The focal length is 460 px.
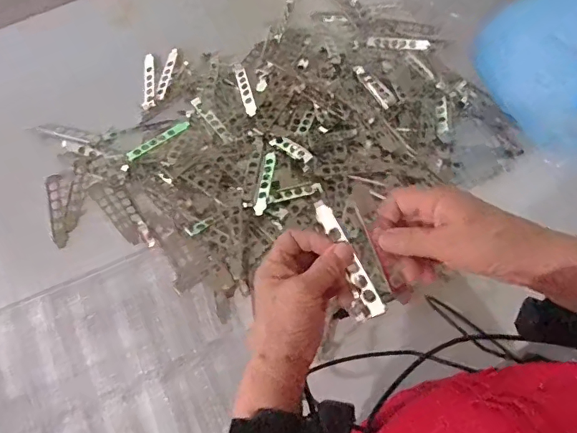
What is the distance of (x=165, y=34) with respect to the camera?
0.877 meters

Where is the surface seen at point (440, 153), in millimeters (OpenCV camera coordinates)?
(255, -106, 775)

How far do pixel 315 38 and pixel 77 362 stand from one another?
2.178 feet

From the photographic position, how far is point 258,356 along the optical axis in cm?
37.5

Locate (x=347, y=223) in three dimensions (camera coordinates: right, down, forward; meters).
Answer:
(0.090, 0.011, 0.696)

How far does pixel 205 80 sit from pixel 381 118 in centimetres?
31.0

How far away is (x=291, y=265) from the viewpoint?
1.397ft

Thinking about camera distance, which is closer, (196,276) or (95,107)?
(196,276)

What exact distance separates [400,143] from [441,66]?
0.221 meters

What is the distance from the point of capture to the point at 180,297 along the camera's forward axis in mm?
657

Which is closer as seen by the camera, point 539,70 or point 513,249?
point 513,249

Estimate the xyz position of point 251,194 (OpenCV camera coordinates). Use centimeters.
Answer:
(-5.6, -3.3, 68.9)

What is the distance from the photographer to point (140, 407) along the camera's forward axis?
1.978ft

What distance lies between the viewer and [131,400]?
0.603m

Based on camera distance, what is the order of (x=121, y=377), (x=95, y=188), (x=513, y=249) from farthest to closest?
(x=95, y=188)
(x=121, y=377)
(x=513, y=249)

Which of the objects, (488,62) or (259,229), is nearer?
(259,229)

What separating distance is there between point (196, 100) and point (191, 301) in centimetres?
33.9

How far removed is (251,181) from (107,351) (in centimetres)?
31.6

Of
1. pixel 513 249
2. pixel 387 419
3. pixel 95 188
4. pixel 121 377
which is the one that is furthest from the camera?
pixel 95 188

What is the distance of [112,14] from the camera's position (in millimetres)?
858

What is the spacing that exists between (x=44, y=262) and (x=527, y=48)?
2.630ft

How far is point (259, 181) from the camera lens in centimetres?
70.4

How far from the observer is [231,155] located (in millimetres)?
724
